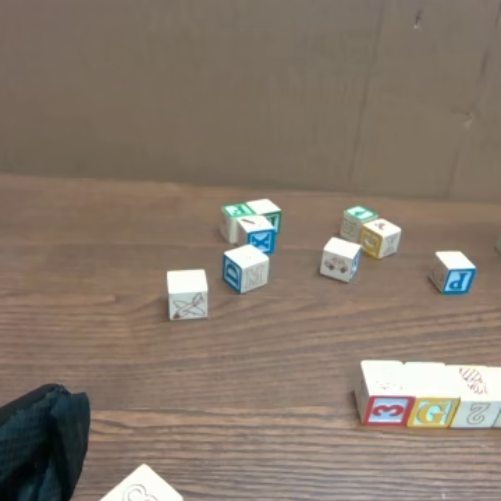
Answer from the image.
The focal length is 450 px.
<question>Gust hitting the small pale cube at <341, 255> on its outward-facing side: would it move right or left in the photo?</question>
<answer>left</answer>
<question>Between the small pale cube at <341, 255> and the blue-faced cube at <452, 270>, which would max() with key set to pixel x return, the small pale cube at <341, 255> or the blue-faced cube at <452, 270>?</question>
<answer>the blue-faced cube</answer>
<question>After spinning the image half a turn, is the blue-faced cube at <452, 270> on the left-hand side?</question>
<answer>yes</answer>
